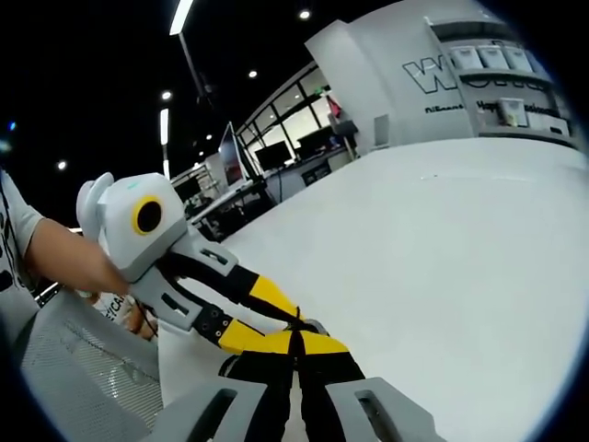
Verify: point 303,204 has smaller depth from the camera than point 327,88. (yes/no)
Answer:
yes
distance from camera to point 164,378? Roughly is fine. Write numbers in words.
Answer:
six inches
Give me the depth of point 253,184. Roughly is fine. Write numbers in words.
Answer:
twenty-seven inches
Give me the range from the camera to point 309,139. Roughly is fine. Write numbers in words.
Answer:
one hundred inches
